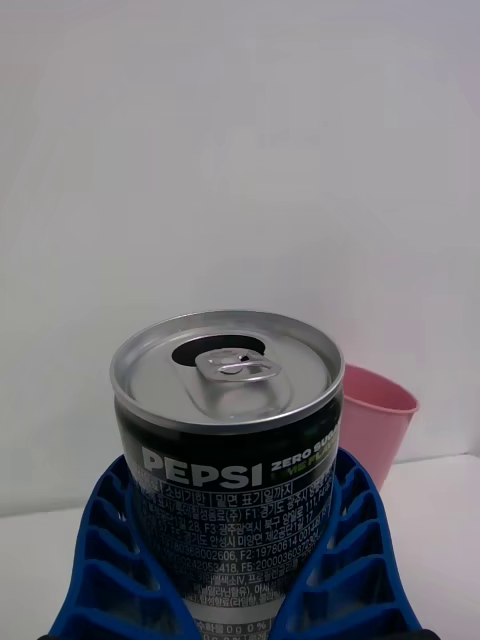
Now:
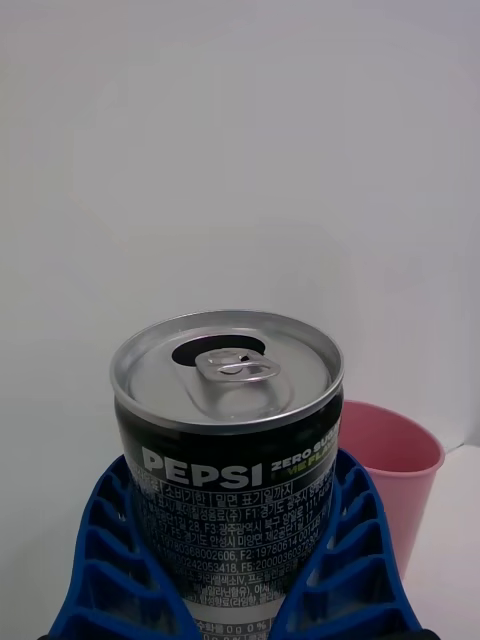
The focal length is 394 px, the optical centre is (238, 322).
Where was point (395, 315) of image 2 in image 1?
[405, 309]
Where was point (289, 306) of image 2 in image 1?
[311, 276]
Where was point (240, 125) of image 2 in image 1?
[291, 130]
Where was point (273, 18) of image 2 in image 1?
[327, 57]
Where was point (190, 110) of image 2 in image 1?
[256, 114]
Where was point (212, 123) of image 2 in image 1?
[271, 126]
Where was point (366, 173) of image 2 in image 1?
[391, 182]
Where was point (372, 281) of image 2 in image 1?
[386, 273]
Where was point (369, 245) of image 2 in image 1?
[387, 242]
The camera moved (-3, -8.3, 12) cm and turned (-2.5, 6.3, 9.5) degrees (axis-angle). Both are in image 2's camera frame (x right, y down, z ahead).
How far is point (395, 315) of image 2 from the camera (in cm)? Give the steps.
Match in image 1: (405, 309)
Lens distortion: small
Without the rotation = (405, 309) rotated by (2.5, -6.3, -9.5) degrees = (351, 270)
Parallax in y = 270 − 315 = -45 px
Pixels from centre = 270 − 322 = -52 px
Depth = (focal length × move down − pixels from centre × move ahead) ÷ parallax = (394 × (-8.3) − (-52) × 12) ÷ (-45) = (-3270.2 − (-624)) ÷ (-45) = -2646.2 ÷ (-45) = 58.8 cm
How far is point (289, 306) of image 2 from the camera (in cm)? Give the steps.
Match in image 1: (311, 276)
Lens distortion: small
Without the rotation = (311, 276) rotated by (2.5, -6.3, -9.5) degrees = (258, 251)
Parallax in y = 251 − 306 = -55 px
Pixels from centre = 251 − 322 = -71 px
Depth = (focal length × move down − pixels from centre × move ahead) ÷ parallax = (394 × (-8.3) − (-71) × 12) ÷ (-55) = (-3270.2 − (-852)) ÷ (-55) = -2418.2 ÷ (-55) = 44.0 cm
